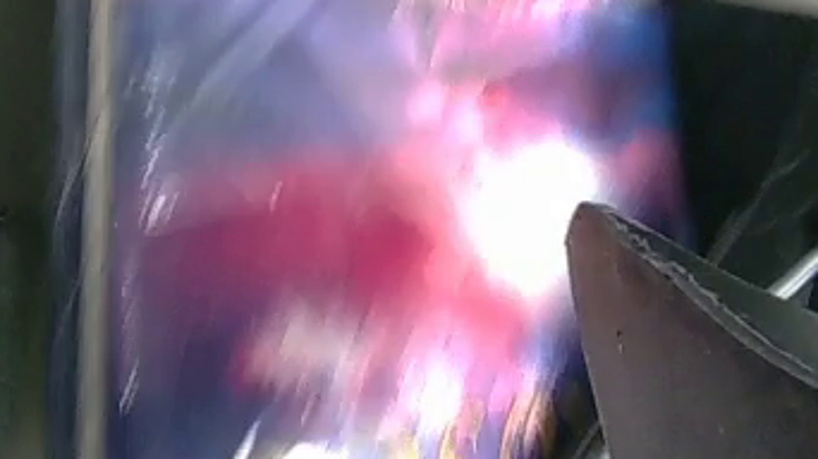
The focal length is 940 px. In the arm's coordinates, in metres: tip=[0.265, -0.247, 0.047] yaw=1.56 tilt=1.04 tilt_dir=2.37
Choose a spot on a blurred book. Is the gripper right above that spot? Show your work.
Blurred book: pixel (355, 154)
Spot straight below the gripper: (300, 227)
Gap right in the picture ≈ 0.005 m
Gap up in the picture ≈ 0.012 m
Picture right, in the arm's axes = (cos(yaw), sin(yaw)) = (cos(1.56), sin(1.56)) = (0.011, 1.000)
Picture up, in the arm's axes = (-sin(yaw), cos(yaw)) = (-1.000, 0.011)
Move = gap right * picture right + gap up * picture up = 0.005 * (0.011, 1.000) + 0.012 * (-1.000, 0.011) = (-0.012, 0.005) m
Goal = tip + move = (0.265, -0.247) + (-0.012, 0.005) = (0.253, -0.242) m
Length of the move = sqrt((-0.012)^2 + 0.005^2) = 0.013 m
Lined up (within 0.02 m)? 0.013 < 0.02, so yes
